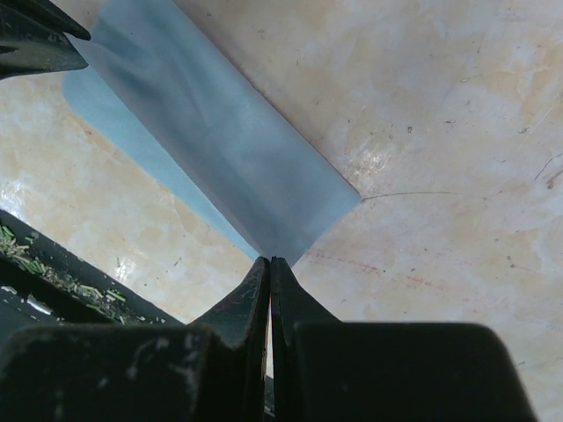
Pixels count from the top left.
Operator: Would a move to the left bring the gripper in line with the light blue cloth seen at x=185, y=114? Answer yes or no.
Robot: yes
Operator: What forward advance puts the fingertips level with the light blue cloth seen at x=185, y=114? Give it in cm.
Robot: 5.2 cm
